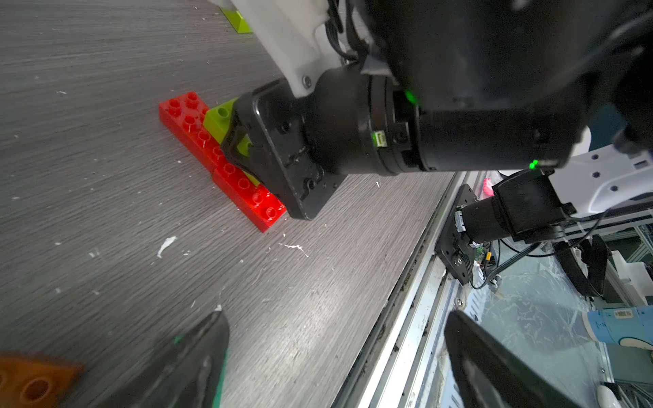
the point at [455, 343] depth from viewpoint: 88 millimetres
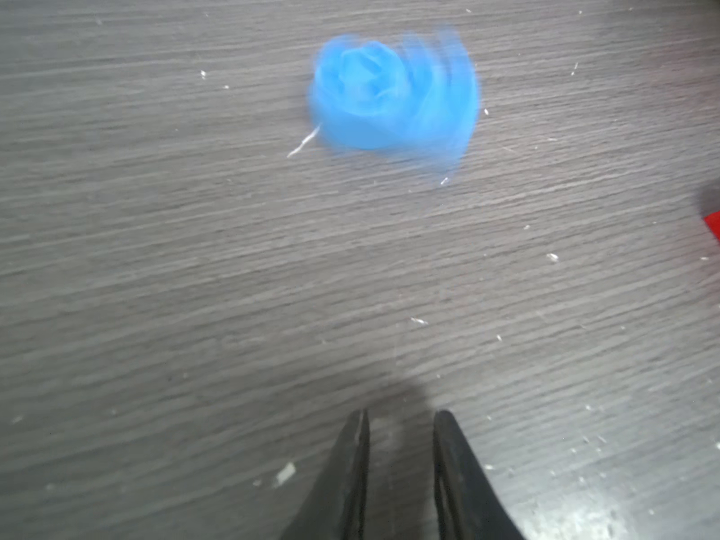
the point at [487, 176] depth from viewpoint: 124 millimetres
